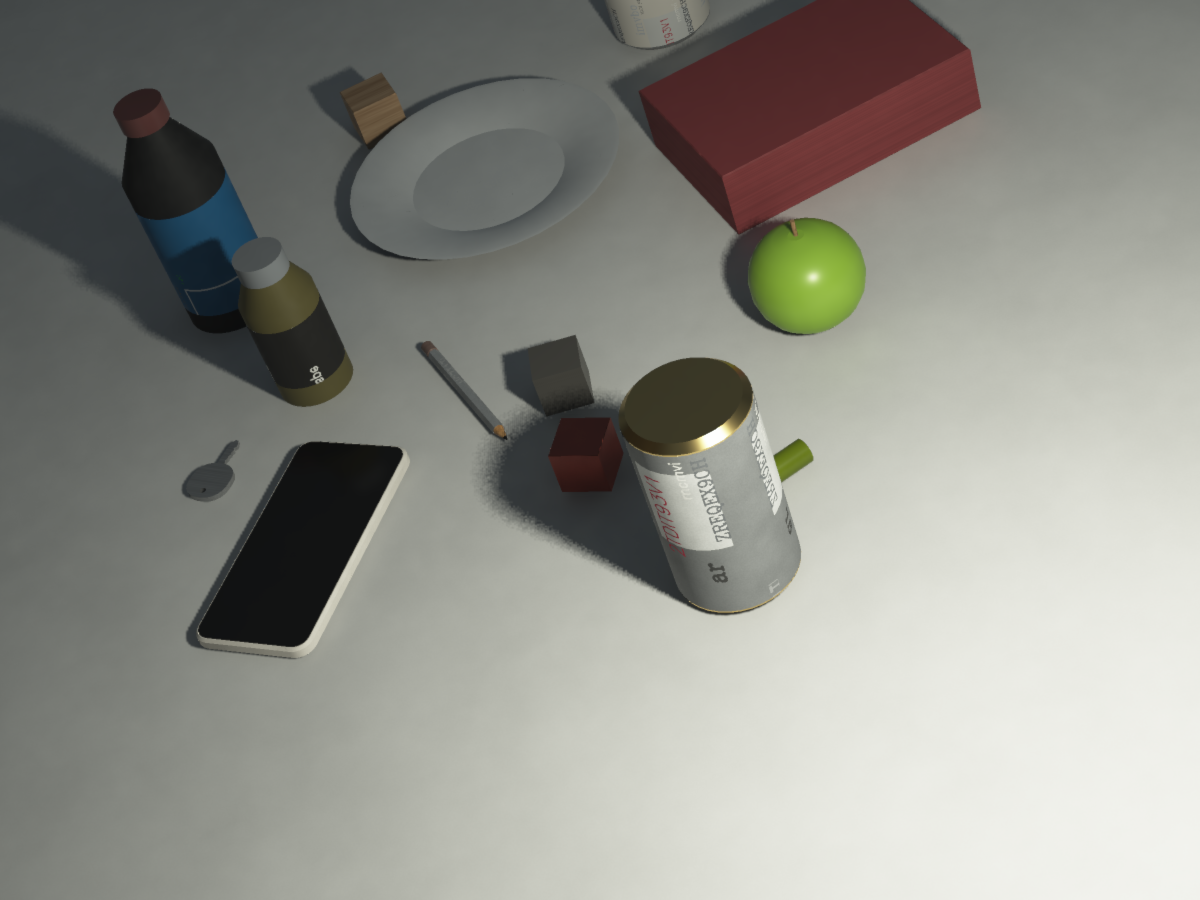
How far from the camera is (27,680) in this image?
126.5 centimetres

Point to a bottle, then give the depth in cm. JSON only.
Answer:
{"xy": [290, 325], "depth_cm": 132.3}

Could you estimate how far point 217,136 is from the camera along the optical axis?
1.597 m

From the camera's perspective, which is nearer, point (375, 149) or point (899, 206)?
point (899, 206)

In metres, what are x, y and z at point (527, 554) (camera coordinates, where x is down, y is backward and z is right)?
(0.056, -1.231, -0.039)

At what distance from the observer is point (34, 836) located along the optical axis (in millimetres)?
1182

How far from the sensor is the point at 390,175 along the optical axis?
4.892 feet

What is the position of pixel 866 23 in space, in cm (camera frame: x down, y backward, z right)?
(-26.0, -141.1, 16.2)

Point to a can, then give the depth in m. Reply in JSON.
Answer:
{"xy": [711, 483], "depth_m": 1.095}

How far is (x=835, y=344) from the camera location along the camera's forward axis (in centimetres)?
128.3

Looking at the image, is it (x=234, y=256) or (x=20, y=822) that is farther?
(x=234, y=256)

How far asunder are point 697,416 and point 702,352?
0.724 feet

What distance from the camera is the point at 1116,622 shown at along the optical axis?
1095 mm

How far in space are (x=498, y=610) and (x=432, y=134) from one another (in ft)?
1.390

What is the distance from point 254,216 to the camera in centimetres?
151.8

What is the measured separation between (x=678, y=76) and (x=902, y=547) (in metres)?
0.395

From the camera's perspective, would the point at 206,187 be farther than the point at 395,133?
No

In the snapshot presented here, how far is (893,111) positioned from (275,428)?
409 mm

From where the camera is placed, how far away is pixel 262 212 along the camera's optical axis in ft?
4.982
